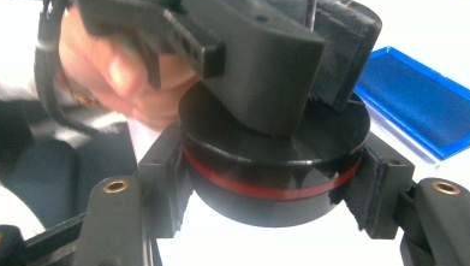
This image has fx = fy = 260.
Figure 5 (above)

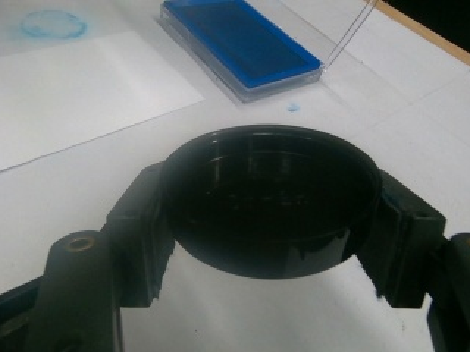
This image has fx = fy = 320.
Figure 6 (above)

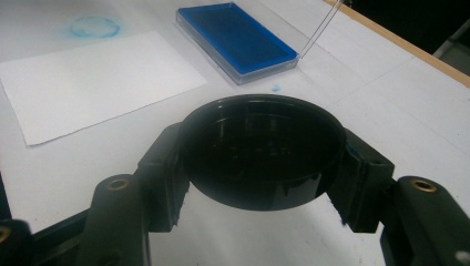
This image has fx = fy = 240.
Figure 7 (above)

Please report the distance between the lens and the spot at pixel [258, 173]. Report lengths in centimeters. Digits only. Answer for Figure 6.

9.4

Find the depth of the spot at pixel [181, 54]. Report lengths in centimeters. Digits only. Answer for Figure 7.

25.9

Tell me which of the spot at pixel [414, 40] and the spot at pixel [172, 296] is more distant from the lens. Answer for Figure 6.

spot at pixel [414, 40]

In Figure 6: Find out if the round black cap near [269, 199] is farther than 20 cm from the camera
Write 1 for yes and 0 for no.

0

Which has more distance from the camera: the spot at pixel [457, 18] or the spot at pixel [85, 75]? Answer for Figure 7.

spot at pixel [457, 18]

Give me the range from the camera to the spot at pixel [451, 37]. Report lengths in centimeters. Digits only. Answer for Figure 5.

30.7

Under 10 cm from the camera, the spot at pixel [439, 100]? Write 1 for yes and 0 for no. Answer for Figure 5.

0

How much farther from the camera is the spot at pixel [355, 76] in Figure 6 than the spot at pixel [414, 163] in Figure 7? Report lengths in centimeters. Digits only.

8.5

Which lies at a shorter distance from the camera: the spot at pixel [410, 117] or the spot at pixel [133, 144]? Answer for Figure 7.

spot at pixel [133, 144]

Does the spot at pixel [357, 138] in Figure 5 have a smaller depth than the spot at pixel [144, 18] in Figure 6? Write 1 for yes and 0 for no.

1

